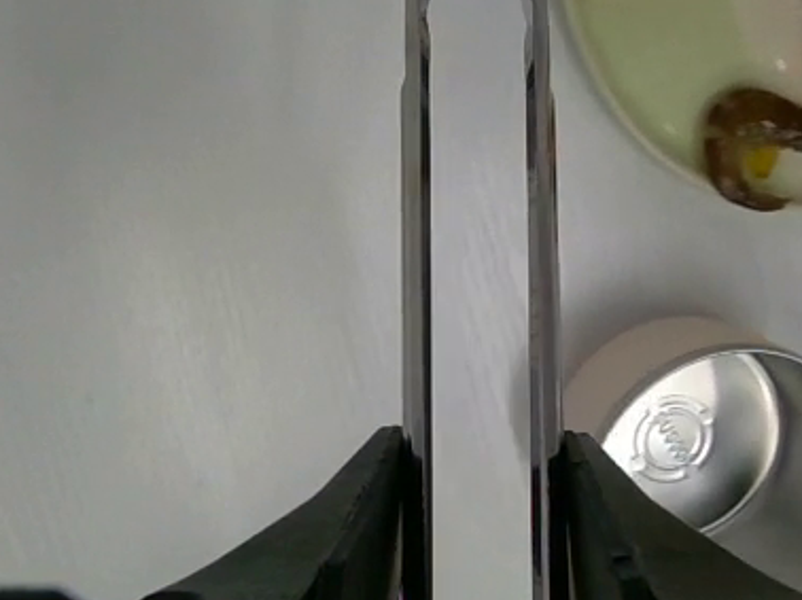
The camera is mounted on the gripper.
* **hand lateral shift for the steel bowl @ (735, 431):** 0.105 metres right
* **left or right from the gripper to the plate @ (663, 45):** right
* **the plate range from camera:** 0.317 metres
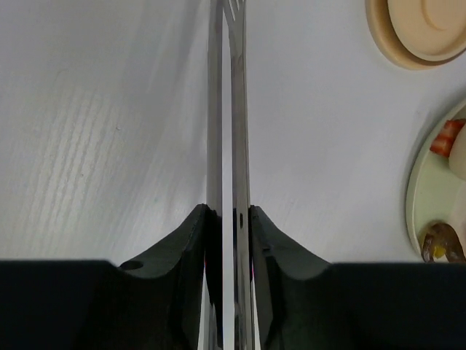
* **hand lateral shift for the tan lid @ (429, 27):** 0.163 metres right
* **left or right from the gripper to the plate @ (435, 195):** right
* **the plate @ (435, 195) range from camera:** 0.277 metres
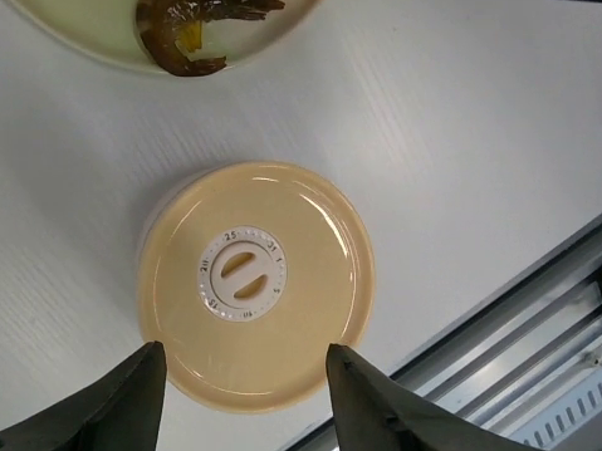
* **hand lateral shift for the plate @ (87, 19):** 0.081 metres left
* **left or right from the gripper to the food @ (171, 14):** left
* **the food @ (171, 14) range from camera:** 0.237 metres
